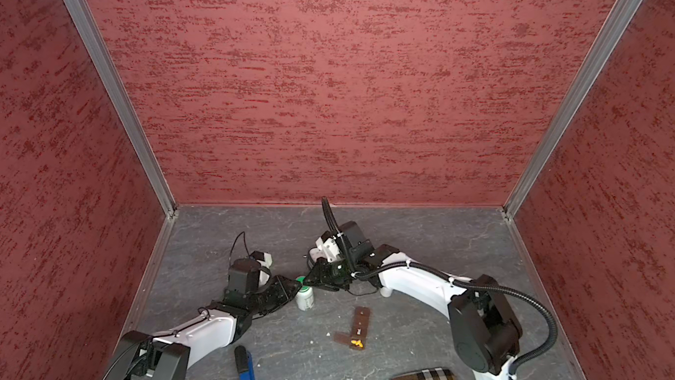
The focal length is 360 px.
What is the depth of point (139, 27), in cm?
83.1
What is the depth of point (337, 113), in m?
0.99
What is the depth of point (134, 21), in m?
0.82
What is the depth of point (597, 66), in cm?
86.8
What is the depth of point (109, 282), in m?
0.94
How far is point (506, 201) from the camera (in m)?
1.26
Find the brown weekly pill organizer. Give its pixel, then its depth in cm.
(356, 339), 92.6 cm
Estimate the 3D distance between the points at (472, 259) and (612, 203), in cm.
37.9
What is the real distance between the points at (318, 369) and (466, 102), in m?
0.80
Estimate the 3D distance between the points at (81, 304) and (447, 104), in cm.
104.6
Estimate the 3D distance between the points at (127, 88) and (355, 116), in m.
0.61
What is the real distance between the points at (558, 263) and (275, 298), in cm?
82.4
